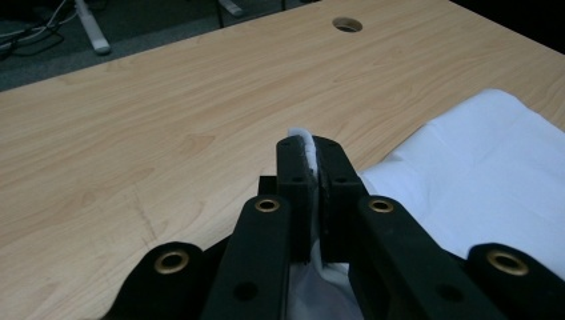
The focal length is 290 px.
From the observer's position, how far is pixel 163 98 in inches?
13.01

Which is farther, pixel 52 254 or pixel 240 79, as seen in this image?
pixel 240 79

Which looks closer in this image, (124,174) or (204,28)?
(124,174)

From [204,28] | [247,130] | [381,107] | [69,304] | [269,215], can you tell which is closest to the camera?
[269,215]

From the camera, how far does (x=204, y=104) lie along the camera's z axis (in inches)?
12.93

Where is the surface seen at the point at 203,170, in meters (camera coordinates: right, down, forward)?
(-0.075, 0.009, 0.275)

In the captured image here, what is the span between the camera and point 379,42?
0.444 m

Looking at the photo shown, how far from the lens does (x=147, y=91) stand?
13.20 inches

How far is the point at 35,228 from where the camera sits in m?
0.228

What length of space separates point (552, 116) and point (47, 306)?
0.554 metres

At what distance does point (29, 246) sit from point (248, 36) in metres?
0.351

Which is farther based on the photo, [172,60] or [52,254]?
[172,60]

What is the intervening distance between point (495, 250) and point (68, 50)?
1881 millimetres

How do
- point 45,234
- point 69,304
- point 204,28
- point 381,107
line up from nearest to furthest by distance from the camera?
point 69,304 → point 45,234 → point 381,107 → point 204,28

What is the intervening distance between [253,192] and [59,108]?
23.5cm

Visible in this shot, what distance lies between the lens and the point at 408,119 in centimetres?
34.1

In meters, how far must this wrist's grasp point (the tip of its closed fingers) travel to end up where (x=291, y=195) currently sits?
0.040

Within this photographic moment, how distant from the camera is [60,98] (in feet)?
1.046

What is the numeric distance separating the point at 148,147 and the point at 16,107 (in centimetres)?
15.7

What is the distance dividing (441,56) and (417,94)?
0.114m

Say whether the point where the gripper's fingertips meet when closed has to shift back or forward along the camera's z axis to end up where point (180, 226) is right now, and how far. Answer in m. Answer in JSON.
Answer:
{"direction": "forward", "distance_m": 0.128}

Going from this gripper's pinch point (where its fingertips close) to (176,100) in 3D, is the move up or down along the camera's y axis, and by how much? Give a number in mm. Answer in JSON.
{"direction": "up", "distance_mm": 70}

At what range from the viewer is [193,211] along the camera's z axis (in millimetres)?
248

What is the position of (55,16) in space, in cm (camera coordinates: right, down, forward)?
(-125.8, -79.5, 158.9)

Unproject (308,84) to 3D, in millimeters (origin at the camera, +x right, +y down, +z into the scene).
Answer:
(33, -96, 366)

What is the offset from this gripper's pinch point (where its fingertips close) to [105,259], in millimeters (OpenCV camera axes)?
(-144, 73, 107)

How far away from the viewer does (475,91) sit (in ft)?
1.265
